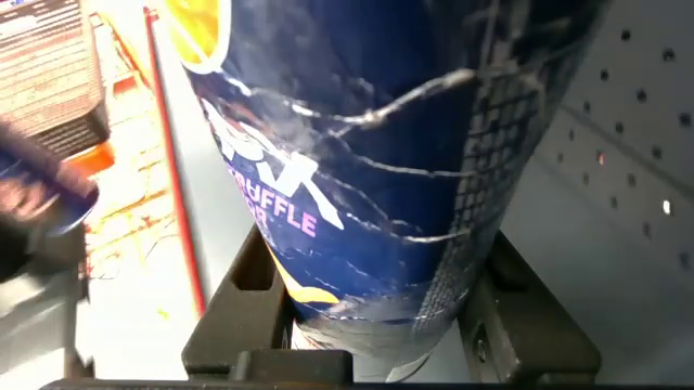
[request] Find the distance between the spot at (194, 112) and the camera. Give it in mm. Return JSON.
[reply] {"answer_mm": 436}
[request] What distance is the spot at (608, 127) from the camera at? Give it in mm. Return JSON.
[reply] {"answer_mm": 229}
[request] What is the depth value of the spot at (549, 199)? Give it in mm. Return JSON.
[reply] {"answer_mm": 293}
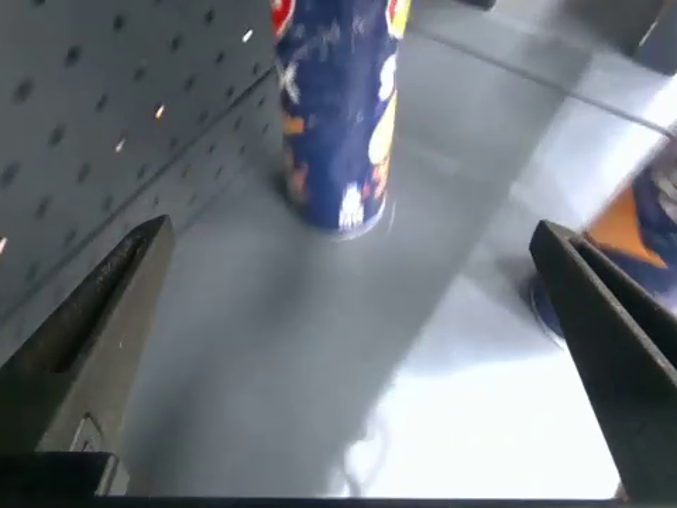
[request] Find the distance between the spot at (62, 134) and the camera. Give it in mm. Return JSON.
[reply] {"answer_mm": 204}
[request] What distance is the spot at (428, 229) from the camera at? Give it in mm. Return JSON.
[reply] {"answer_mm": 323}
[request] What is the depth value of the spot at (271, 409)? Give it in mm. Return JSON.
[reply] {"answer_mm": 254}
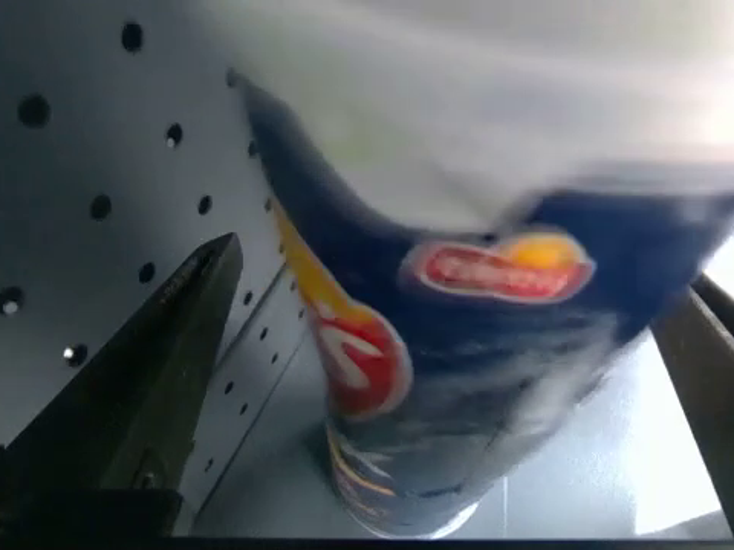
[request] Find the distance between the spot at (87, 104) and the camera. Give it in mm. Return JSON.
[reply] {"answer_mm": 105}
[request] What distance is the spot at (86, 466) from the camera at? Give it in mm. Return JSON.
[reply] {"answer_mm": 69}
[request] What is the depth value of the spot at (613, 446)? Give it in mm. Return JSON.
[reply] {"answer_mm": 220}
